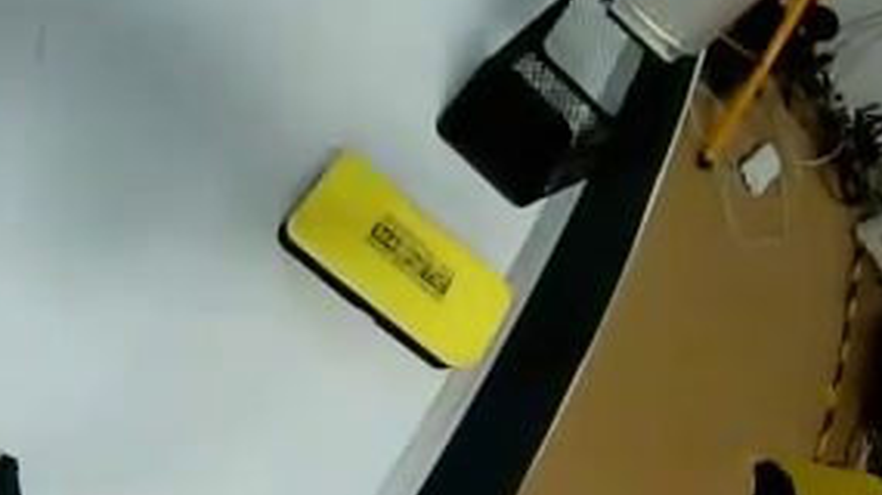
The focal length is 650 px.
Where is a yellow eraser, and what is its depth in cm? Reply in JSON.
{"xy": [354, 227], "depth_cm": 29.1}
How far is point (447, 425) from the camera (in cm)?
30.6
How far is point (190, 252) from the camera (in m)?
0.28
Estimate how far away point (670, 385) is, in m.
1.41
